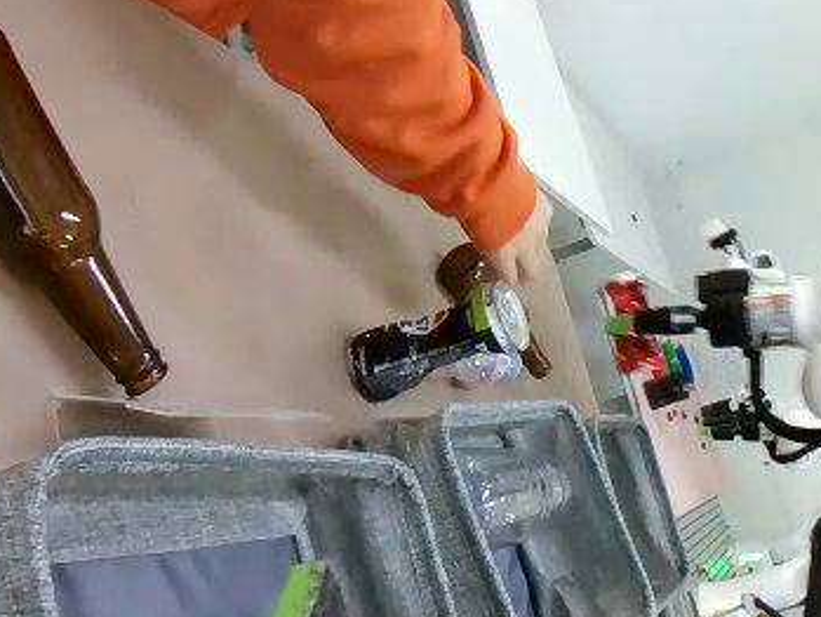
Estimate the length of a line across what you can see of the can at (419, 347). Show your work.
True size ≈ 13.5 cm
Opposite edges: (352, 372), (522, 310)
Size in the image = √((522 − 352)² + (372 − 310)²) = 181 px
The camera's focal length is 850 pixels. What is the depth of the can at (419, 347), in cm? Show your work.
Depth = focal length × true size / size in the image = 850 × 13.5 / 181 = 63.4 cm
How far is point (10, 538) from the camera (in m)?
0.25
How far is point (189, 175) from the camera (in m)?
0.52
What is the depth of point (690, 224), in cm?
372.6
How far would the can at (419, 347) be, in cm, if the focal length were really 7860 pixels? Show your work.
Depth = focal length × true size / size in the image = 7860 × 13.5 / 181 = 586.2 cm
